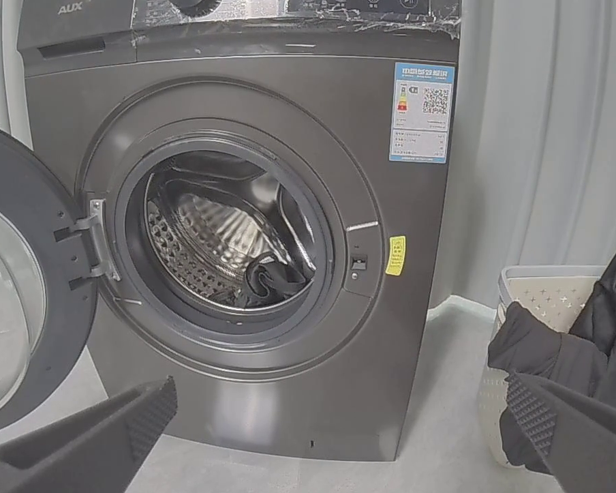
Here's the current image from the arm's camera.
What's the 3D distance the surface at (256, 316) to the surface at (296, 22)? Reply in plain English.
approx 460 mm
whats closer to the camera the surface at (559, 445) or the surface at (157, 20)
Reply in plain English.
That's the surface at (559, 445).
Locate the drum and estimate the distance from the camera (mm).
(225, 241), 601 mm
